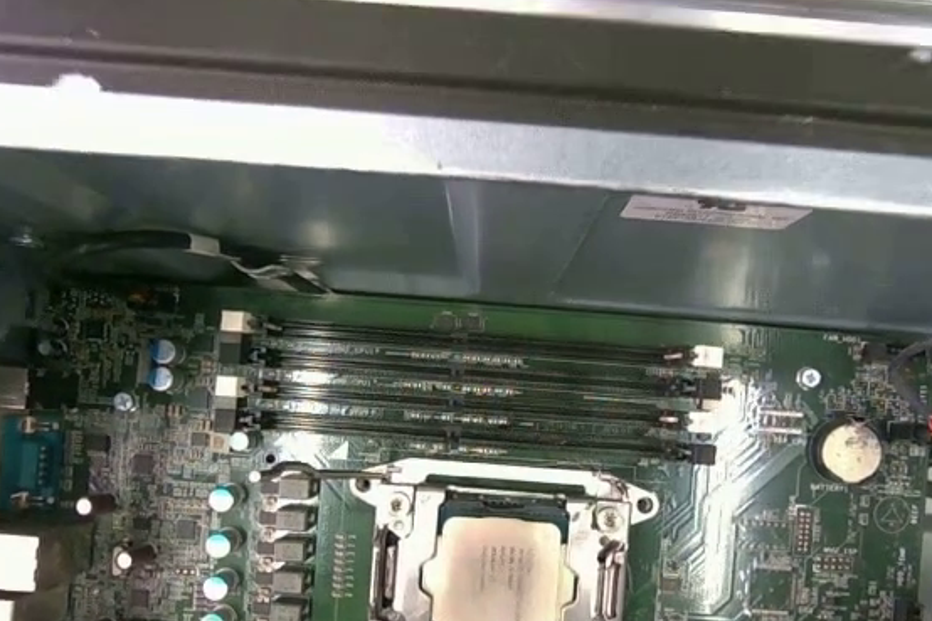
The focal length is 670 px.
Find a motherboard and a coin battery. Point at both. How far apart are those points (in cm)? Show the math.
Motherboard: pixel (742, 547), depth ≈ 22.6 cm
Coin battery: pixel (843, 446), depth ≈ 22.0 cm
Gap across the image ≈ 4.7 cm
Depth gap = 22.6 - 22.0 = 0.6 cm
Straight-line distance = sqrt(gap across the image^2 + depth gap^2) = sqrt(4.7^2 + 0.6^2) = 4.7 cm
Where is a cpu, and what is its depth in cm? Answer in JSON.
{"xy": [500, 573], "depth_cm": 21.7}
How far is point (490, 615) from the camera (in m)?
0.217
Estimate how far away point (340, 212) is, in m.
0.148
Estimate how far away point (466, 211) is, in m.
0.132
